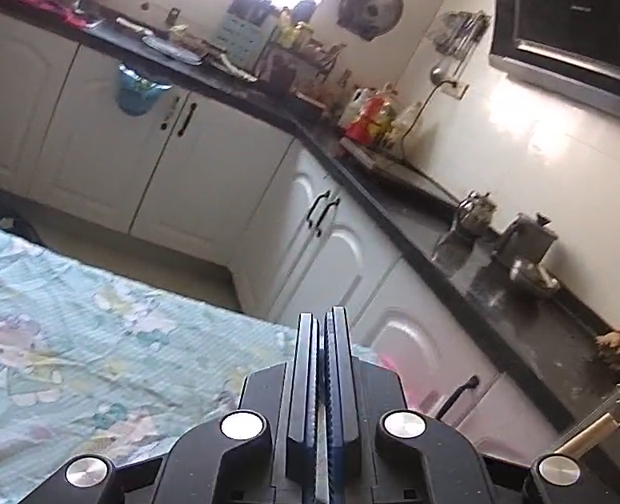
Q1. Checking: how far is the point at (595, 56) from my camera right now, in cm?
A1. 120.0 centimetres.

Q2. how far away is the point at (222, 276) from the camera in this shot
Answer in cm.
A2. 191.2 centimetres.

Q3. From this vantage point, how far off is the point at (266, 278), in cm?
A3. 164.1 centimetres.

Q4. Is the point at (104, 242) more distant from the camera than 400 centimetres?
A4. No.

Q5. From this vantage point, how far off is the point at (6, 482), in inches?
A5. 12.8 inches.

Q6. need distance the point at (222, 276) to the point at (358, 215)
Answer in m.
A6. 0.813 metres.

